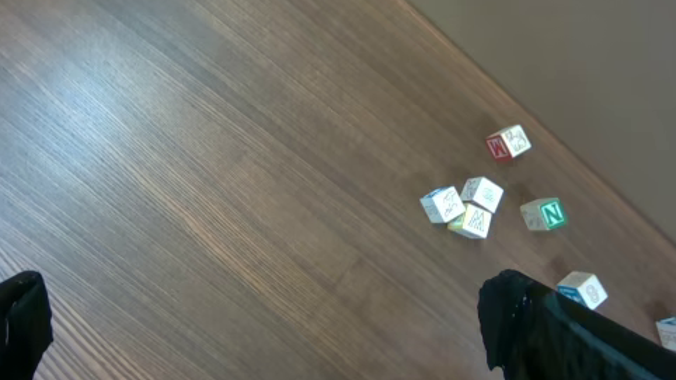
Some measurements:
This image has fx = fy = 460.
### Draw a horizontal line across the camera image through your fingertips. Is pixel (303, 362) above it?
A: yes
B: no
B

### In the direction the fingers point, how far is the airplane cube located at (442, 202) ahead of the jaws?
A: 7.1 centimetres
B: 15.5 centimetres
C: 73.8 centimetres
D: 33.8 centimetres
D

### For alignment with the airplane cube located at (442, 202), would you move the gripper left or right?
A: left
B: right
B

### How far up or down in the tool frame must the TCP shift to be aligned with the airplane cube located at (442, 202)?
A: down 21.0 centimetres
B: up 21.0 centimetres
A

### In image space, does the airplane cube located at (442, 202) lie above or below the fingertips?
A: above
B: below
A

